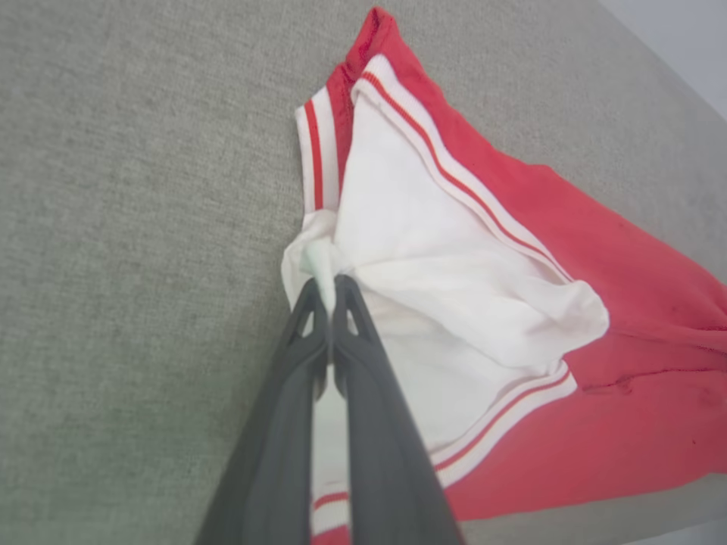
Distance of point (133, 20) from camera < 8 centimetres?
Answer: no
I want the one farther from the camera, point (79, 328) or point (184, 91).
Answer: point (184, 91)
Tell me how far into the scene point (647, 75) sits, measured from the camera. Use centimetres. No need to be exact. Say it as you would aloud.
Answer: thirty-five centimetres
Depth estimate for point (295, 98), please. Use centimetres. No need to be exact. Say it as you would aloud.
Answer: sixteen centimetres
Which is nearer to us in this shot, point (43, 158) or point (615, 487)?
Answer: point (43, 158)
How far is it from point (133, 20) over to point (43, 158) in centimetres? No need to be exact. Say it as you would aloud.
Answer: seven centimetres
Can you measure point (647, 75) to point (184, 91) in centimetres? No need to be exact. Say it as you would aloud.
Answer: forty-two centimetres
